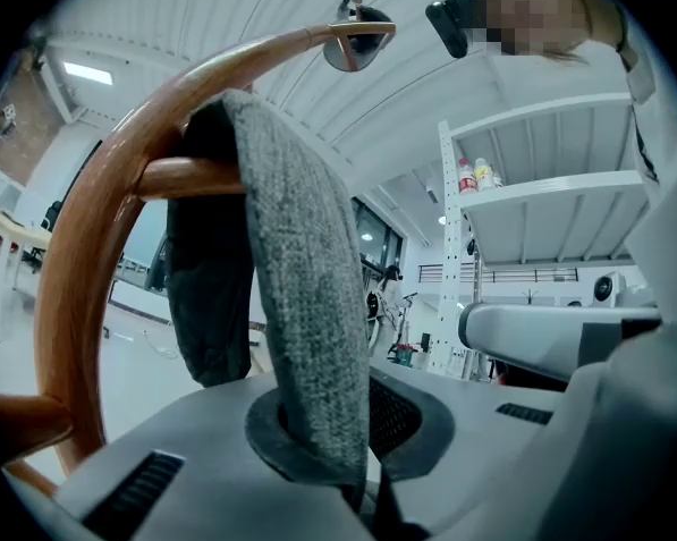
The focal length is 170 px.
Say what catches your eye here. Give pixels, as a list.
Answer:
- peg [189, 178]
- grey woven strap [303, 292]

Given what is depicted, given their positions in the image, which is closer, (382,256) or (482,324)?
(482,324)

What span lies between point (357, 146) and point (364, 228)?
3426 millimetres

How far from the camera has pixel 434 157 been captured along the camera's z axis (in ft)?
5.135

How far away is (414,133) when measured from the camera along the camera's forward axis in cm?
143.6

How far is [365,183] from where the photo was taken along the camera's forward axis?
2.162 meters

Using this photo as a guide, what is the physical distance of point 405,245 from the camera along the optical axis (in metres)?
5.640

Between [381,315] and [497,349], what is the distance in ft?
7.177

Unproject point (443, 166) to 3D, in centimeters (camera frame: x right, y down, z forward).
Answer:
(41.2, -41.6, 55.3)

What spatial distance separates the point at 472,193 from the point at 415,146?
5.404ft

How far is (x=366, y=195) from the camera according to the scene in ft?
15.477

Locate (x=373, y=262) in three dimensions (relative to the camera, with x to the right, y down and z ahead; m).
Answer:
(1.124, -0.257, 5.405)

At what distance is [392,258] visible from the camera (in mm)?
5785

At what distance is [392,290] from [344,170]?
68.96 inches

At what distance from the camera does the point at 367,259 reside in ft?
17.366

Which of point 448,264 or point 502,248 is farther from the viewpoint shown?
point 502,248

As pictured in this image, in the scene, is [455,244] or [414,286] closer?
[455,244]

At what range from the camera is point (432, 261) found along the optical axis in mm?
5411
